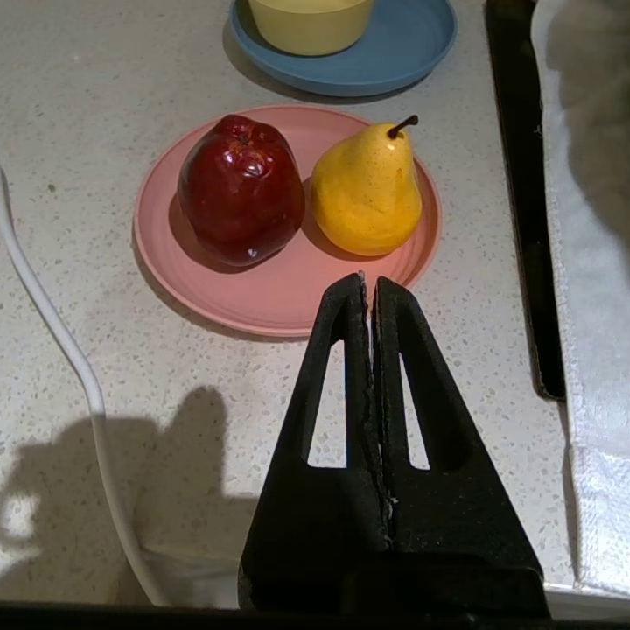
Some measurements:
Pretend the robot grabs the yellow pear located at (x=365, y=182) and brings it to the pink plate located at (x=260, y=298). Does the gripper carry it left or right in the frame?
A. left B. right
A. left
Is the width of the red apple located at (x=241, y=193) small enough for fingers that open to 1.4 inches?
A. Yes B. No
B. No
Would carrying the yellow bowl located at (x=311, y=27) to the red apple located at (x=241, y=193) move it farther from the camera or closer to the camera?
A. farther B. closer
B. closer
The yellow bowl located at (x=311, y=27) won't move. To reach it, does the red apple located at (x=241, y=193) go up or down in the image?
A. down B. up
B. up
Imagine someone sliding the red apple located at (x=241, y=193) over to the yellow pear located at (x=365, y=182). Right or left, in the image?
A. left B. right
B. right
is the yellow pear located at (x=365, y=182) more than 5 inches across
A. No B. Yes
A. No
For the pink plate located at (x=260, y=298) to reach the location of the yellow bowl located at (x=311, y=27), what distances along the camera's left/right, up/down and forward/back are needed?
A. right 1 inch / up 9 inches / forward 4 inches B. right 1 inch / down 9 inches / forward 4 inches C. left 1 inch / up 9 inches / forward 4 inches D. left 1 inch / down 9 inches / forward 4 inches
A. right 1 inch / up 9 inches / forward 4 inches
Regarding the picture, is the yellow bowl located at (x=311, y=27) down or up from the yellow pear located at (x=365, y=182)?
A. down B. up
B. up
